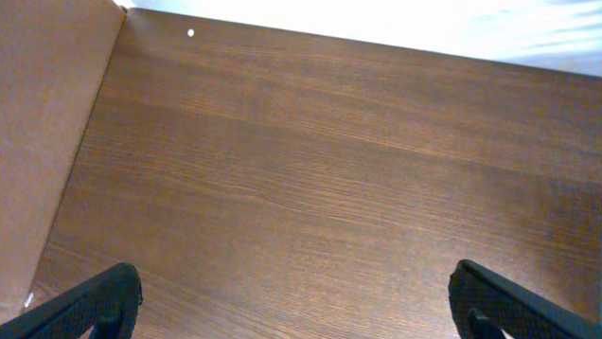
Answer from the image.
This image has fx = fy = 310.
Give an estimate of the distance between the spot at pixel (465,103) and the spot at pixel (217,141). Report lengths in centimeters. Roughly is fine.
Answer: 34 centimeters.
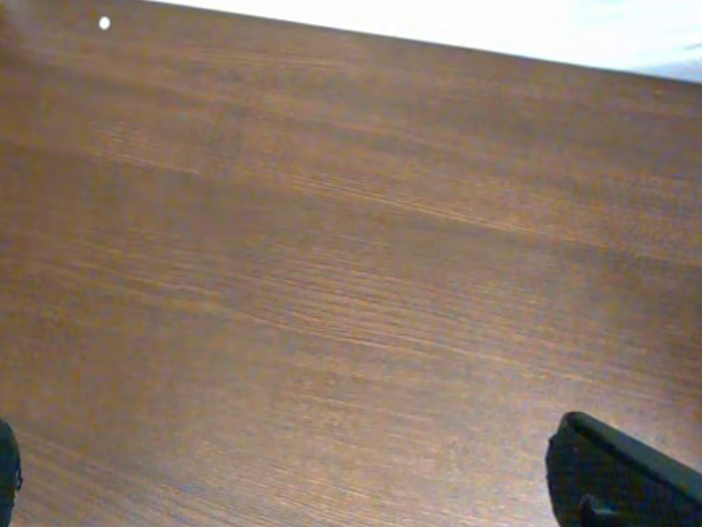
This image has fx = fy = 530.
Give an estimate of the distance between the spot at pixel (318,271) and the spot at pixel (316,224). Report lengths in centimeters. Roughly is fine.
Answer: 4 centimeters.
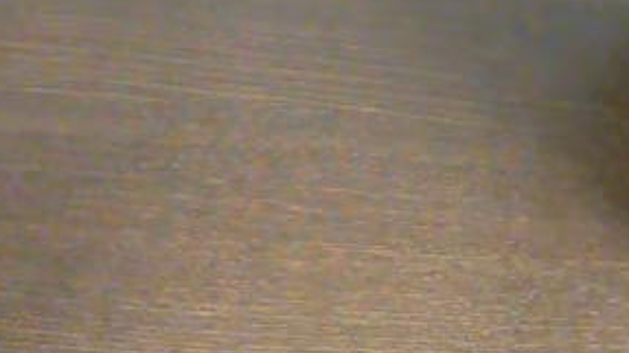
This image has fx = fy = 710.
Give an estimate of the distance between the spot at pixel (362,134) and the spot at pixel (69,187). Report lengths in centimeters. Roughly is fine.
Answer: 13 centimeters.
